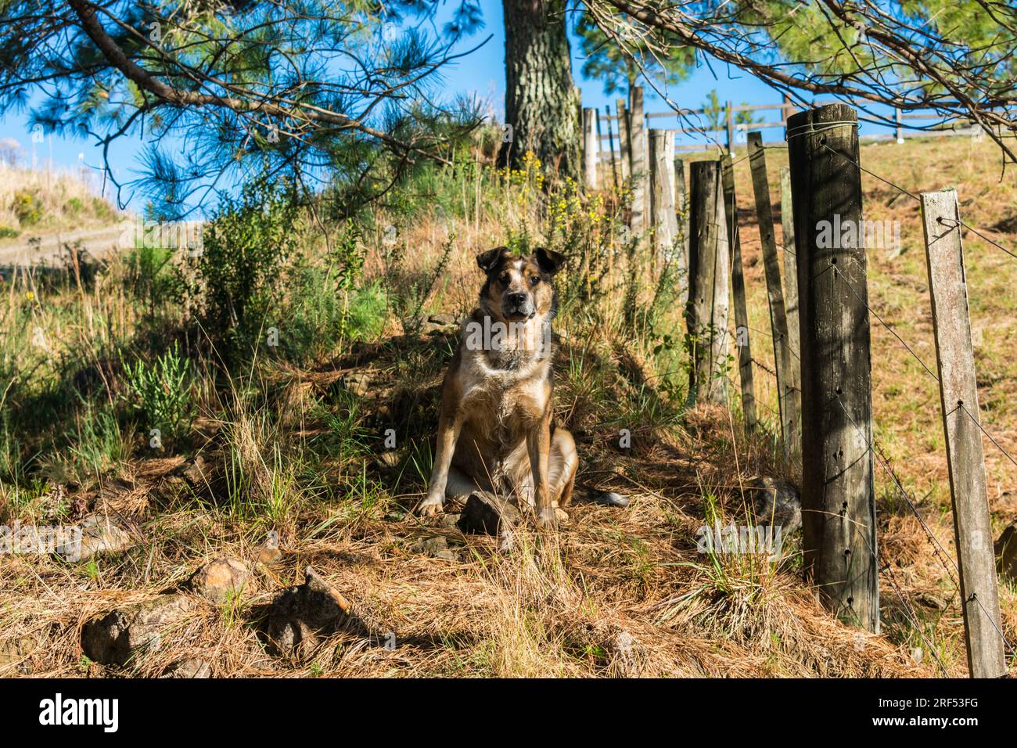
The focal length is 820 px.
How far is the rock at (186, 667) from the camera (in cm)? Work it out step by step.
Endpoints: (161, 675), (211, 675)
Physical size ≈ 22.2 cm
Apparent size = 211 − 161 = 50 px
Depth = focal length × physical size / apparent size = 820 × 22.2 / 50 = 364.1 cm
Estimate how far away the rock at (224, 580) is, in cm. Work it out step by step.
Endpoints: (189, 580), (250, 580)
Physical size ≈ 31.3 cm
Apparent size = 250 − 189 = 61 px
Depth = focal length × physical size / apparent size = 820 × 31.3 / 61 = 420.8 cm
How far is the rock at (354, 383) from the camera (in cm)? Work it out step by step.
Endpoints: (338, 381), (370, 381)
Physical size ≈ 24.9 cm
Apparent size = 370 − 338 = 32 px
Depth = focal length × physical size / apparent size = 820 × 24.9 / 32 = 638.1 cm
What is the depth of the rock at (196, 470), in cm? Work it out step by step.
Endpoints: (196, 455), (196, 486)
Physical size ≈ 21.2 cm
Apparent size = 486 − 455 = 31 px
Depth = focal length × physical size / apparent size = 820 × 21.2 / 31 = 560.8 cm
